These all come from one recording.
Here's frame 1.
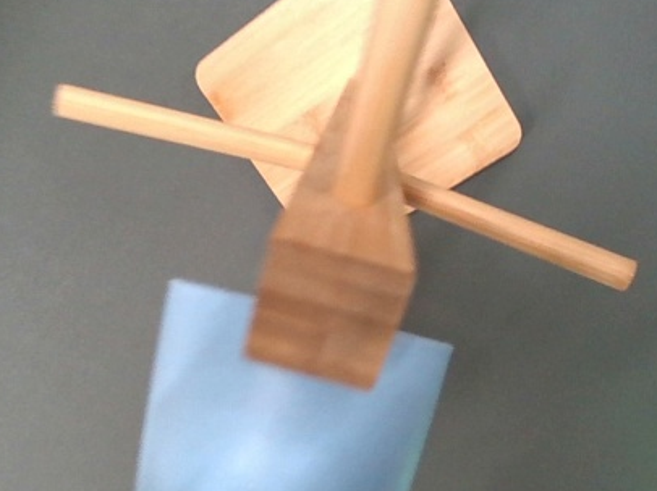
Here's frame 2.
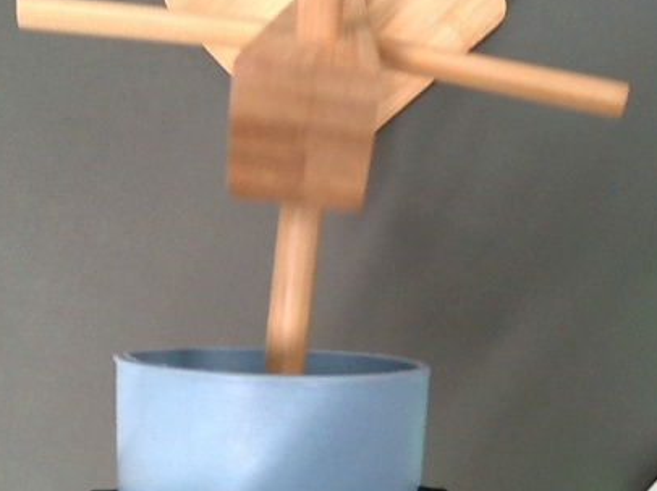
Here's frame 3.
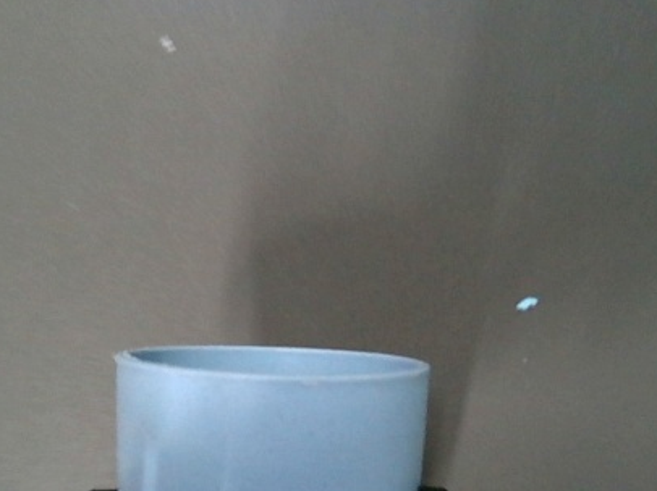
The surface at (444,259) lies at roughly 23 centimeters from the camera.
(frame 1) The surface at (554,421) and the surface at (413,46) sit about 44 centimeters from each other.
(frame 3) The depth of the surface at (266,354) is 19 centimeters.
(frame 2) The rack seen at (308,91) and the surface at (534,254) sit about 41 centimeters from each other.
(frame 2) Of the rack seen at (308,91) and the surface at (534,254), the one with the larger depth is the surface at (534,254).
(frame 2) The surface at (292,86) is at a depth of 11 centimeters.
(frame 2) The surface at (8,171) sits 47 centimeters from the camera.
